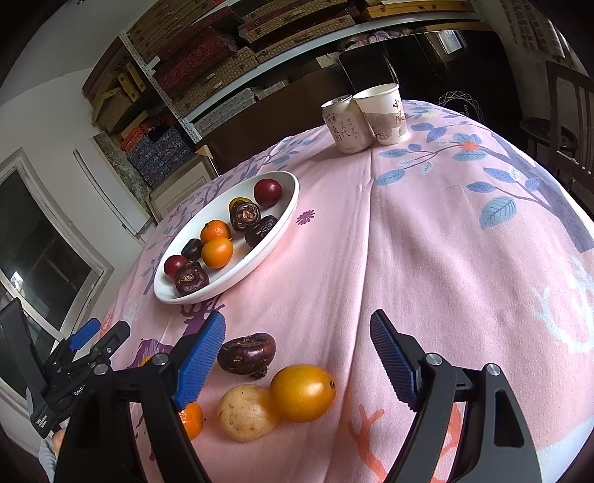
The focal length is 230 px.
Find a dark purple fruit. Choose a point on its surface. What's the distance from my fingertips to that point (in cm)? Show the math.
Where the fingertips would meet: pixel (300, 316), depth ≈ 12.9 cm
Dark purple fruit: pixel (256, 232), depth ≈ 24.1 cm
Forward = object depth − fingertip depth = 24.1 − 12.9 = 11.2 cm
Right of the fingertips ≈ -4.6 cm
Down from the fingertips ≈ -5.9 cm
Total distance = √(forward² + right² + down²) = √(11.2² + (-4.6)² + (-5.9)²) = 13.5 cm
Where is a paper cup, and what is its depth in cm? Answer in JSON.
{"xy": [380, 103], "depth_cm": 24.6}
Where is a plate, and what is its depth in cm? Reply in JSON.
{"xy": [246, 259], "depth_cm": 20.8}
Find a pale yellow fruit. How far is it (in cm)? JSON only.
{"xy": [246, 415], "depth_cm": 10.9}
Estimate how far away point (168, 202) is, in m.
1.34
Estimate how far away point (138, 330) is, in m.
0.30
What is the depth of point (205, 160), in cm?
115.7
